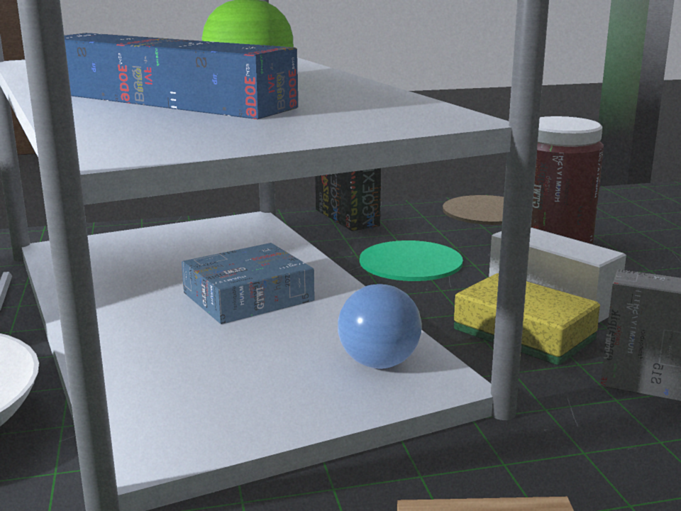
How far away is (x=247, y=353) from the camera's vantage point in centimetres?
58.9

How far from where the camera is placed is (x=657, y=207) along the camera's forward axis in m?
0.955

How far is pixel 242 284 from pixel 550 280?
0.821 feet

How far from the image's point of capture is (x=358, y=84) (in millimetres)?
616

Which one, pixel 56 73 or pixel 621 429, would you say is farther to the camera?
pixel 621 429

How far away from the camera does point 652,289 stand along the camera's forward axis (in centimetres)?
53.5

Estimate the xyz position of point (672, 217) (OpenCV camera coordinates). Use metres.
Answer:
(0.367, -0.042, 0.921)

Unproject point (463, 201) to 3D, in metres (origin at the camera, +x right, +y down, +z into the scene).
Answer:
(0.143, -0.062, 0.965)

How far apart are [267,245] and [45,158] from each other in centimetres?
35.9

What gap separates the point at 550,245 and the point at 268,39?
11.20 inches

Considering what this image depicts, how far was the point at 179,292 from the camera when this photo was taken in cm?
69.1

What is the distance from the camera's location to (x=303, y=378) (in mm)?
554

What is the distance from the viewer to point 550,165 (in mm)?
780

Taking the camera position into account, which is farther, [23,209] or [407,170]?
[407,170]

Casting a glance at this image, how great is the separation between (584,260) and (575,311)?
0.057 meters

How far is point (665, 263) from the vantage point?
0.789 metres

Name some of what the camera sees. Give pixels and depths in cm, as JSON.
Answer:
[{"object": "jar", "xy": [567, 177], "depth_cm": 78.0}, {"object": "box", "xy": [184, 74], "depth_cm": 51.1}]

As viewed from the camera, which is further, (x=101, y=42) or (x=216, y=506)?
(x=101, y=42)
